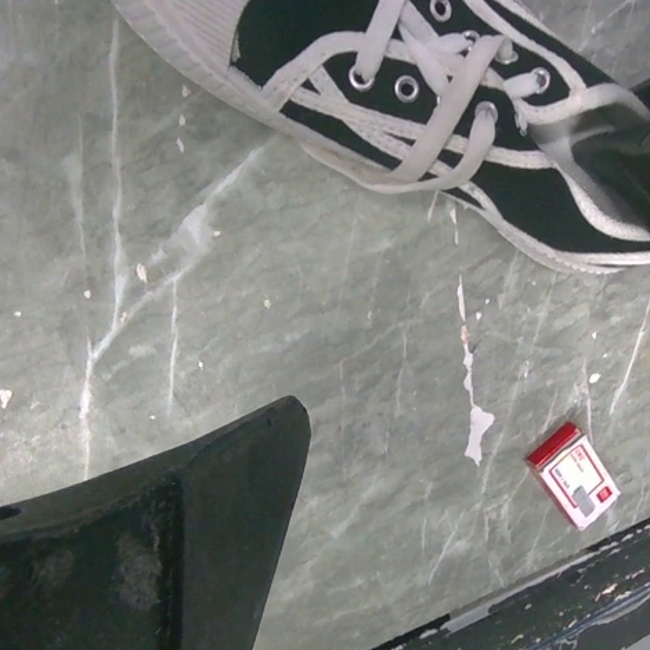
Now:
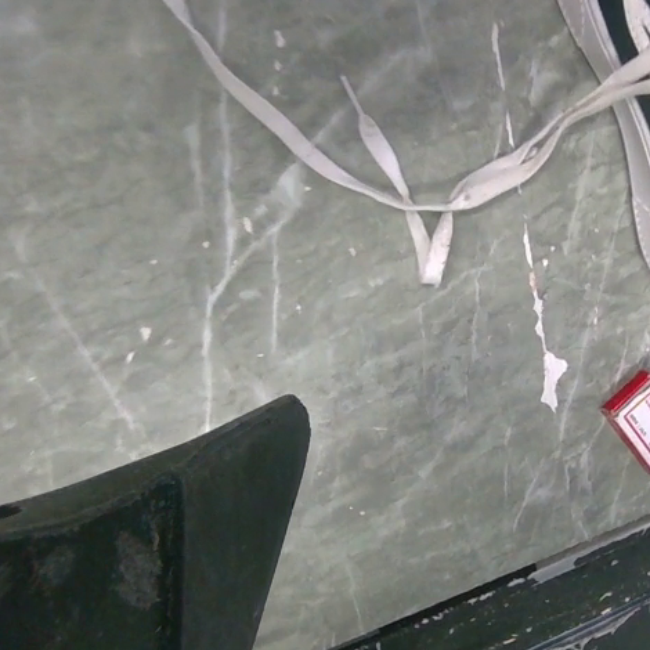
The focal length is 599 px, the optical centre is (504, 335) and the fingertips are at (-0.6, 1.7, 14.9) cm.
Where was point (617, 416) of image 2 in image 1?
[540, 470]
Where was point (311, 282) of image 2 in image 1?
[217, 337]
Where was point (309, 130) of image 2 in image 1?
[220, 168]
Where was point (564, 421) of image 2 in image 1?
[488, 473]
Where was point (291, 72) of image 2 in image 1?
[200, 100]
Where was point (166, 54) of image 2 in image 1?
[40, 69]
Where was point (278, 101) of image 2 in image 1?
[185, 133]
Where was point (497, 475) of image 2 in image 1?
[414, 530]
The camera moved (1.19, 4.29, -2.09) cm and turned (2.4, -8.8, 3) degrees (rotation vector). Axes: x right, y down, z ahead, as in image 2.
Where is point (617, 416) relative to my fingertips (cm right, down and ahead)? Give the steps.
Same point in image 1: (540, 470)
Lens distortion: small
With the camera's turn undone = (540, 470) rotated by (-2.4, 8.8, -3) degrees = (643, 495)
Disparity in y = 495 - 416 = 79 px
Pixels from centre = 495 - 335 = 160 px
Depth = (focal length * move down - pixels from centre * move ahead) / disparity = (599 * 4.29 - 160 * (-2.09)) / 79 = (2569.71 - (-334.4)) / 79 = 2904.11 / 79 = 36.8 cm
Right of the camera = (x - centre x) * depth / focal length = (617 - 504) * 36.8 / 599 = 6.9 cm
Down from the camera = (y - centre y) * depth / focal length = (416 - 335) * 36.8 / 599 = 5.0 cm
Offset = (right, down, depth) - fingertips = (6.9, 5.0, 36.8) - (-0.6, 1.7, 14.9) = (7.5, 3.3, 21.9) cm
Between the fingers? no
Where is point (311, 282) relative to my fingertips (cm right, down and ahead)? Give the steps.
Same point in image 1: (217, 337)
Lens distortion: small
With the camera's turn undone = (217, 337) rotated by (-2.4, 8.8, -3) degrees = (324, 373)
Disparity in y = 373 - 282 = 91 px
Pixels from centre = 373 - 335 = 38 px
Depth = (focal length * move down - pixels from centre * move ahead) / disparity = (599 * 4.29 - 38 * (-2.09)) / 91 = (2569.71 - (-79.42)) / 91 = 2649.13 / 91 = 29.1 cm
Right of the camera = (x - centre x) * depth / focal length = (311 - 504) * 29.1 / 599 = -9.4 cm
Down from the camera = (y - centre y) * depth / focal length = (282 - 335) * 29.1 / 599 = -2.6 cm
Offset = (right, down, depth) - fingertips = (-9.4, -2.6, 29.1) - (-0.6, 1.7, 14.9) = (-8.8, -4.3, 14.2) cm
Between the fingers? no
